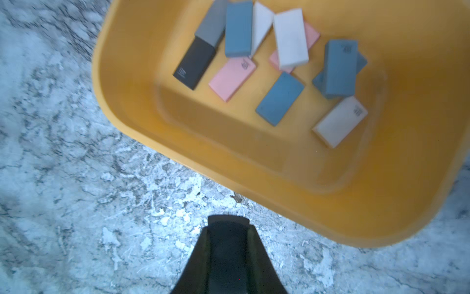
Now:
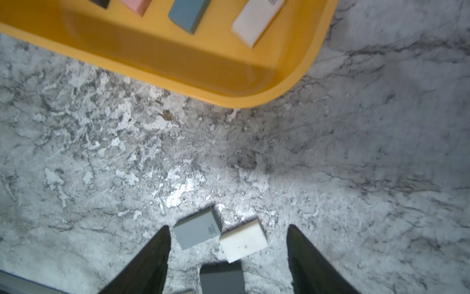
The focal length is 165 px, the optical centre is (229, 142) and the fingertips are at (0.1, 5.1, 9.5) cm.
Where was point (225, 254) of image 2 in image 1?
out of view
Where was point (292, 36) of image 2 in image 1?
[373, 147]
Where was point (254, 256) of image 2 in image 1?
out of view
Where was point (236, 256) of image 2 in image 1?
out of view
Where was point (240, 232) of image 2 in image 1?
out of view
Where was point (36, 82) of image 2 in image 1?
[111, 143]
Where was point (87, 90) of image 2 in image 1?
[161, 158]
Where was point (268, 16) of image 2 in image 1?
[352, 125]
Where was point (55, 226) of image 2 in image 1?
[101, 289]
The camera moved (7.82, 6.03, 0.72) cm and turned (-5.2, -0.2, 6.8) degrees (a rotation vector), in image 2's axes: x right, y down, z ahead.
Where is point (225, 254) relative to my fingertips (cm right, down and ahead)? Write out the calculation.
Same point in image 1: out of view, so can't triangulate
Depth by eye ≈ 16.7 cm
Right of the camera ≈ -0.4 cm
Down from the camera ≈ 10.6 cm
Offset = (right, down, depth) − fingertips = (-0.4, 10.6, 16.7) − (0.1, 5.1, 9.5) = (-0.5, 5.5, 7.2) cm
If I closed now, would that point be between the fingertips? no
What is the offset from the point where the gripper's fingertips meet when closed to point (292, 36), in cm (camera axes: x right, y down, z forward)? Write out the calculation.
Same point in image 1: (373, 147)
Lens distortion: small
Without the rotation = (373, 147) rotated by (5.2, 0.2, -6.8) degrees = (374, 115)
Shift in x = 374 − 292 = 82 px
Pixels from centre = 374 − 229 = 145 px
Depth = (focal length × move right − pixels from centre × move ahead) ÷ shift = (165 × 7.82 − 145 × 0.72) ÷ 82 = (1290.3 − 104.4) ÷ 82 = 1185.9 ÷ 82 = 14.5 cm
Right of the camera ≈ 5.6 cm
Down from the camera ≈ -8.7 cm
Offset = (right, down, depth) − fingertips = (5.6, -8.7, 14.5) − (0.1, 5.1, 9.5) = (5.5, -13.8, 5.0) cm
If I closed now, would that point be between the fingertips? no
